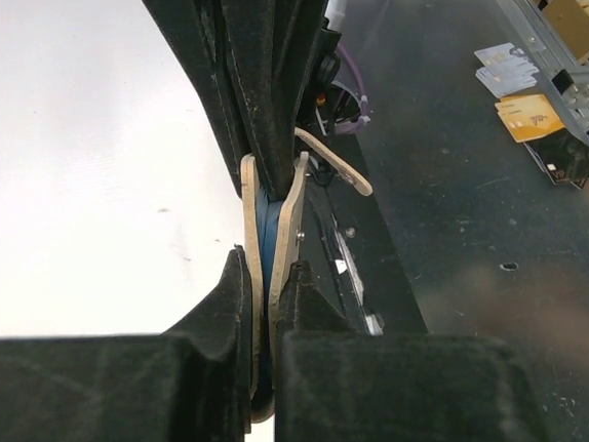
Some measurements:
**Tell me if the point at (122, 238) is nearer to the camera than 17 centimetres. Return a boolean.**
False

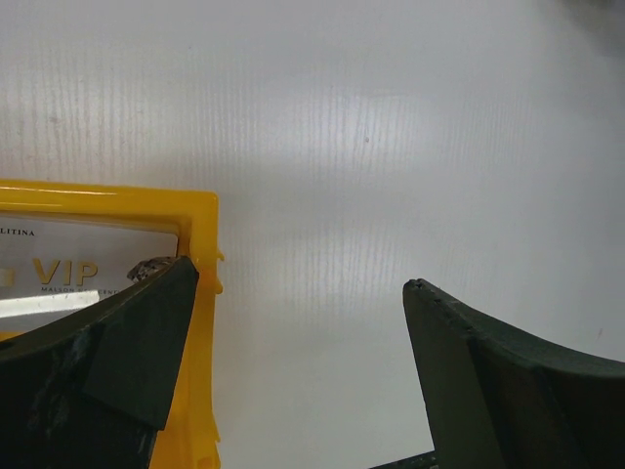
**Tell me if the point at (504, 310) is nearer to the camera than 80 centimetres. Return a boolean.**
True

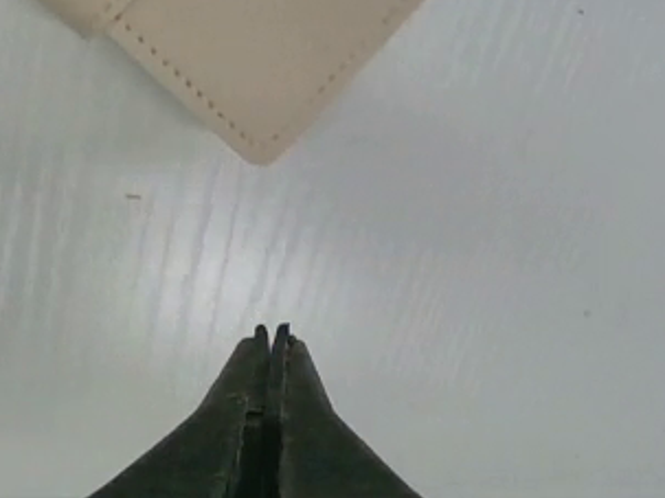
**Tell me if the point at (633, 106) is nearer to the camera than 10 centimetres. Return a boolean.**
False

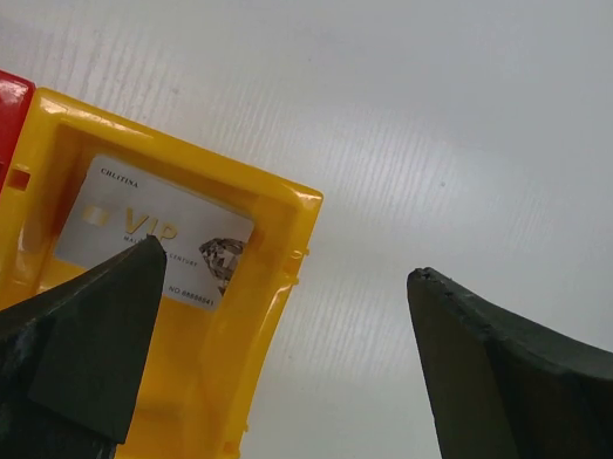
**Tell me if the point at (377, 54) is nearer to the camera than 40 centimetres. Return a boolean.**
True

